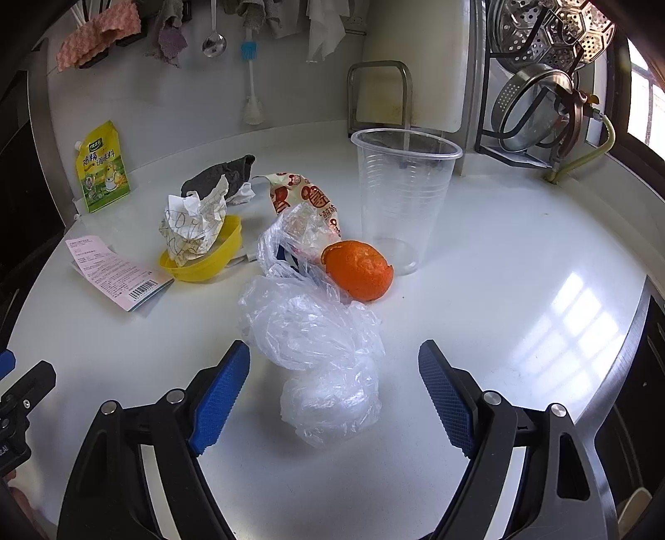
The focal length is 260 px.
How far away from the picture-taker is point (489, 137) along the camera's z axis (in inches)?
11.59

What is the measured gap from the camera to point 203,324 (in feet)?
0.519

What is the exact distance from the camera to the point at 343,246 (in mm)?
150

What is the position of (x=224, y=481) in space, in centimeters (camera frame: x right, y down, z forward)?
(-5.4, 9.7, 8.9)

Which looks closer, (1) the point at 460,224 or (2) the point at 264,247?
(2) the point at 264,247

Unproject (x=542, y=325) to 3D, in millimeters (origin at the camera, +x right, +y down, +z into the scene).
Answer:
(160, 32, 146)

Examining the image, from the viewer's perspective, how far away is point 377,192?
0.153 meters

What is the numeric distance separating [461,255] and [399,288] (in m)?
0.076

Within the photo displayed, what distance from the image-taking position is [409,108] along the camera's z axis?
0.922 ft

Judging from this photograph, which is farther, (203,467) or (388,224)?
(388,224)

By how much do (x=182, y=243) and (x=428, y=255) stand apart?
0.639ft

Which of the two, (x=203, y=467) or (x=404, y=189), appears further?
(x=404, y=189)

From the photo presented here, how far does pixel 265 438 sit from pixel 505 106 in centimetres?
43.0

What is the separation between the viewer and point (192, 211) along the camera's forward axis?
160mm

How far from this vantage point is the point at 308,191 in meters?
0.199

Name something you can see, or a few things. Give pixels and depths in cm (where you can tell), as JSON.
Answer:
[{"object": "orange peel", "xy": [360, 270], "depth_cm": 14.6}, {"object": "pink receipt", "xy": [112, 270]}, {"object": "printed snack wrapper", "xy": [299, 195], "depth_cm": 20.4}, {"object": "clear plastic cup", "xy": [405, 195]}, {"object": "crumpled clear plastic bag", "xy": [316, 332]}, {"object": "yellow lid", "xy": [204, 262], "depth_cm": 16.9}]

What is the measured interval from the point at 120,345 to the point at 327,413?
0.555ft

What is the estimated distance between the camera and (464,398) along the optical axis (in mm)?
71
